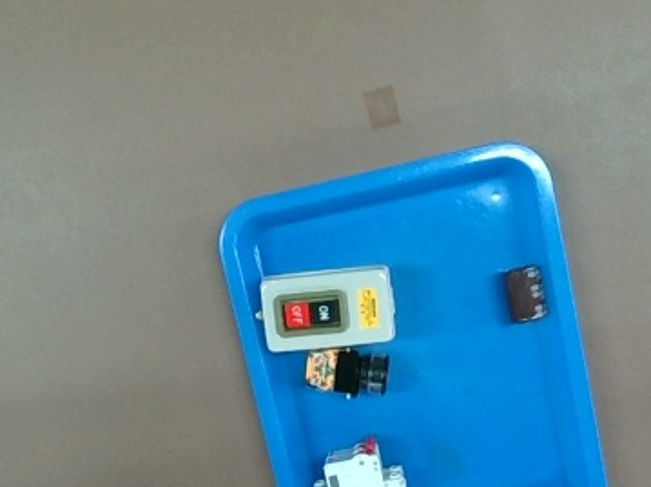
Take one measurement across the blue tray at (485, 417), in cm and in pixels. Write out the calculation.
Real span ≈ 26.3 cm
Edge pixels: (257, 401), (578, 335)
Span in the image = √((578 - 257)² + (401 - 335)²) = 328 px
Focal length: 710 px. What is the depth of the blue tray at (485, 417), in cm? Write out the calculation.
Distance = focal length · real span / span in the image = 710 · 26.3 / 328 = 56.9 cm
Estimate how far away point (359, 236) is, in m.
0.58
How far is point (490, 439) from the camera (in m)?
0.60
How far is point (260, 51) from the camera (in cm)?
56.1
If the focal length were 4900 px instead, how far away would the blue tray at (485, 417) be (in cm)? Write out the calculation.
Distance = focal length · real span / span in the image = 4900 · 26.3 / 328 = 392.9 cm
